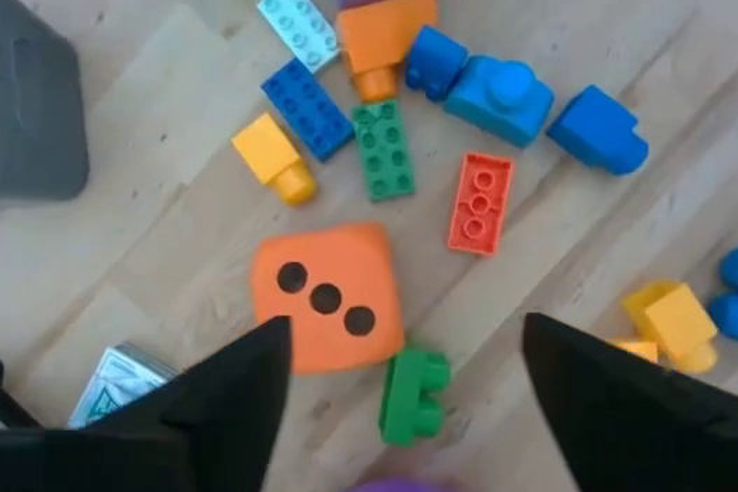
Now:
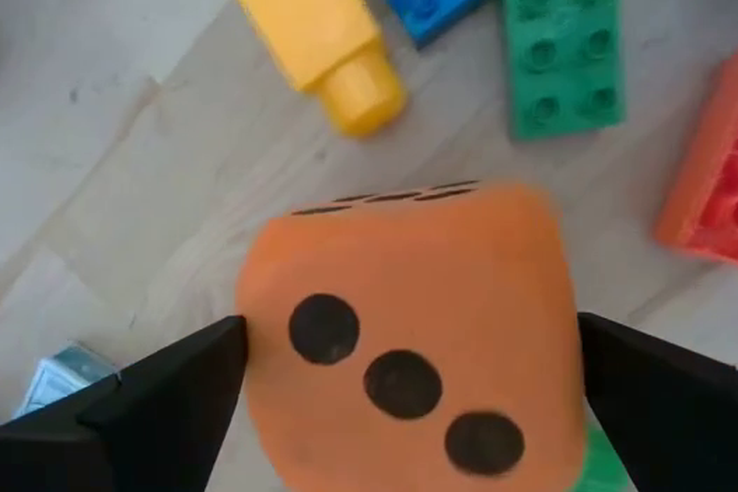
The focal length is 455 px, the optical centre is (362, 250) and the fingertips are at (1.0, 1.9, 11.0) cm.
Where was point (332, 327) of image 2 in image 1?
[295, 276]
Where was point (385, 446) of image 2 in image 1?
[318, 326]
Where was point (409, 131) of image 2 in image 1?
[320, 202]
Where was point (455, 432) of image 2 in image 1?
[348, 316]
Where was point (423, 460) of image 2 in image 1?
[335, 330]
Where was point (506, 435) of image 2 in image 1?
[368, 316]
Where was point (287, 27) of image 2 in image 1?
[257, 156]
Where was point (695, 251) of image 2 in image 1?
[455, 247]
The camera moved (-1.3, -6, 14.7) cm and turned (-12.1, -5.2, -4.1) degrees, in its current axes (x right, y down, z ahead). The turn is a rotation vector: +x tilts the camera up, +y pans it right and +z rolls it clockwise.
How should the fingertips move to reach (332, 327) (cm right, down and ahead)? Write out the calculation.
Match in image 1: (295, 276)
Lens distortion: small
Corrected for the turn = (295, 276) rotated by (12.1, 5.2, 4.1) degrees = (338, 176)
Disparity in y = 176 - 327 = -151 px
Pixels from centre = 176 - 250 = -74 px
Depth = (focal length * move down - pixels from centre * move ahead) / disparity = (455 * (-6) - (-74) * 14.7) / (-151) = (-2730 - (-1087.8)) / (-151) = -1642.2 / (-151) = 10.9 cm
Right of the camera = (x - centre x) * depth / focal length = (332 - 362) * 10.9 / 455 = -0.7 cm
Down from the camera = (y - centre y) * depth / focal length = (327 - 250) * 10.9 / 455 = 1.8 cm
Offset = (right, down, depth) - fingertips = (-0.7, 1.8, 10.9) - (1.0, 1.9, 11.0) = (-1.7, -0.1, -0.1) cm
Is that point where the fingertips would close? yes
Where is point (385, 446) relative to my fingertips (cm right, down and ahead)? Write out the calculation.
Match in image 1: (318, 326)
Lens distortion: small
Corrected for the turn = (318, 326) rotated by (12.1, 5.2, 4.1) degrees = (358, 227)
Disparity in y = 227 - 446 = -219 px
Pixels from centre = 227 - 250 = -23 px
Depth = (focal length * move down - pixels from centre * move ahead) / disparity = (455 * (-6) - (-23) * 14.7) / (-219) = (-2730 - (-338.1)) / (-219) = -2391.9 / (-219) = 10.9 cm
Right of the camera = (x - centre x) * depth / focal length = (385 - 362) * 10.9 / 455 = 0.6 cm
Down from the camera = (y - centre y) * depth / focal length = (446 - 250) * 10.9 / 455 = 4.7 cm
Offset = (right, down, depth) - fingertips = (0.6, 4.7, 10.9) - (1.0, 1.9, 11.0) = (-0.4, 2.8, -0.1) cm
Is that point where the fingertips would close? no
